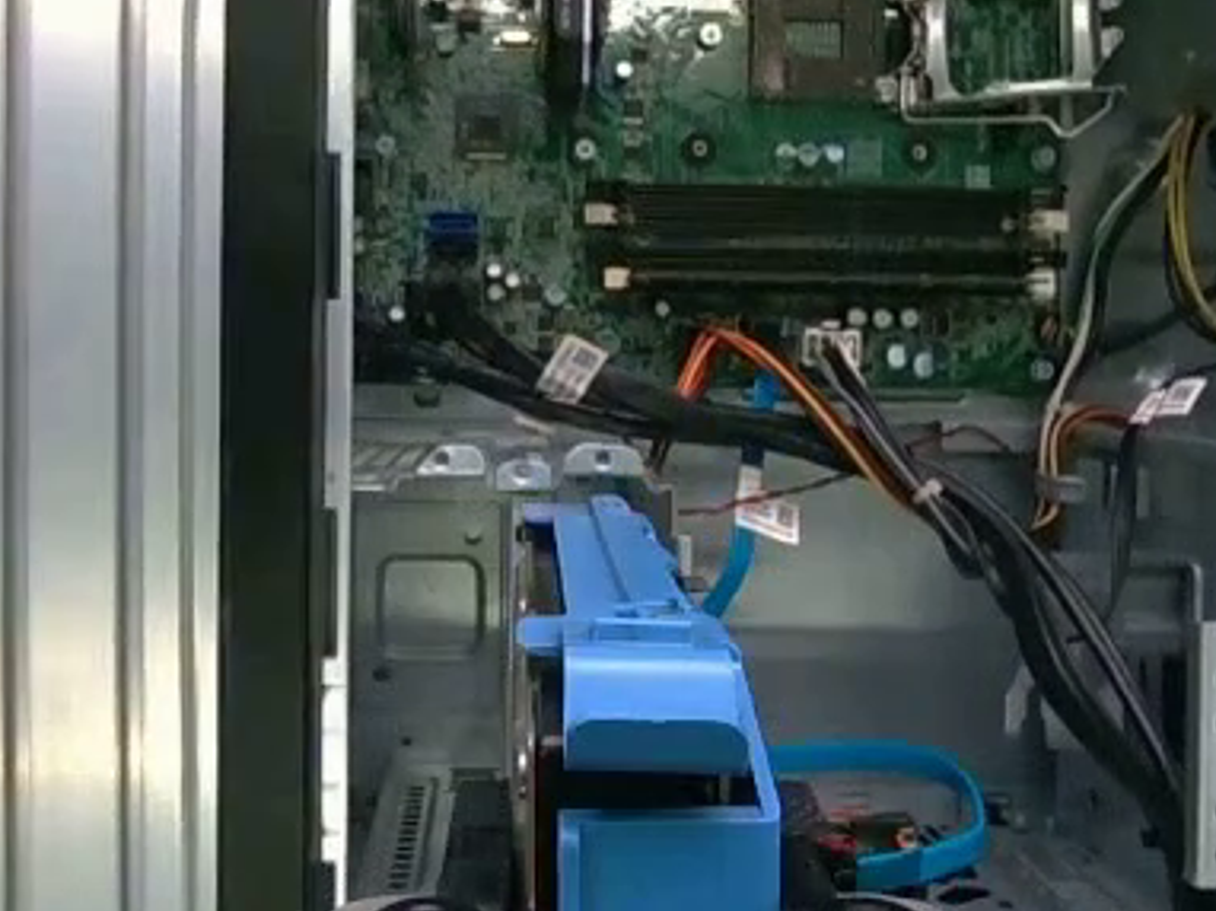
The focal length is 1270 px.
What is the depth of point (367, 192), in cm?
42.1
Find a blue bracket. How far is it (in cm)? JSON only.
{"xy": [666, 887], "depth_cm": 12.3}
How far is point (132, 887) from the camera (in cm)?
43.6
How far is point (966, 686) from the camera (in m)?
0.448
